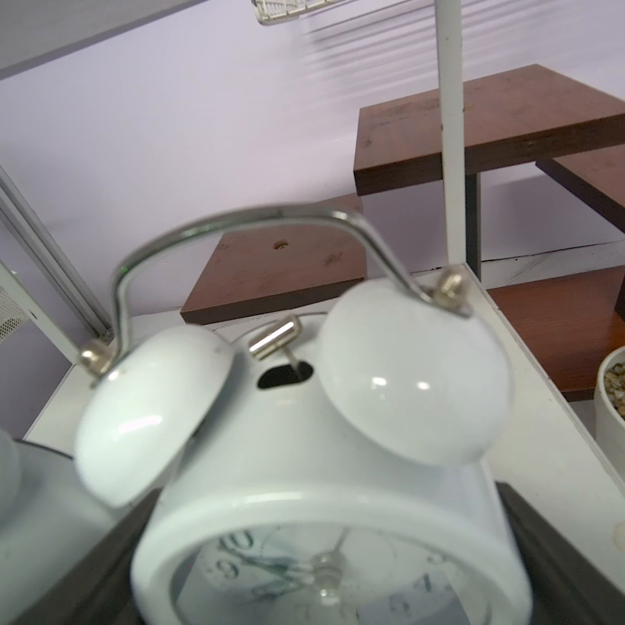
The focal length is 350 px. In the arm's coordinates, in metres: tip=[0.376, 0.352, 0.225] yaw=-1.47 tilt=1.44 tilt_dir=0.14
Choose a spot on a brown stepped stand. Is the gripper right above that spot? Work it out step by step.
Brown stepped stand: at (496, 123)
Spot straight below the gripper: (361, 574)
Gap right in the picture ≈ 0.112 m
Gap up in the picture ≈ 0.182 m
Picture right, in the arm's axes = (cos(yaw), sin(yaw)) = (cos(-1.47), sin(-1.47)) = (0.101, -0.995)
Picture up, in the arm's axes = (-sin(yaw), cos(yaw)) = (0.995, 0.101)
Move = gap right × picture right + gap up × picture up = 0.112 × (0.101, -0.995) + 0.182 × (0.995, 0.101) = (0.192, -0.093) m
Goal = tip + move = (0.376, 0.352) + (0.192, -0.093) = (0.568, 0.259) m
Distance to move = √(0.192² + (-0.093)²) = 0.213 m
Lined up (within 0.02 m)? 0.213 ≥ 0.02, so no
